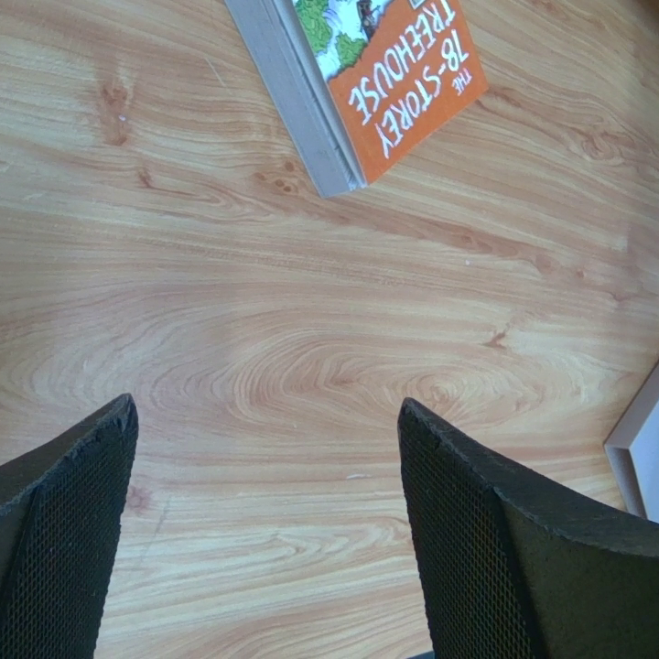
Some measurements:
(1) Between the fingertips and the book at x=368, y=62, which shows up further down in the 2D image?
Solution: The fingertips.
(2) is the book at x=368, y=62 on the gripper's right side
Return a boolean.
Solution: True
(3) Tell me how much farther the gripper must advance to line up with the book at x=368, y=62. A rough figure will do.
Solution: About 20cm.
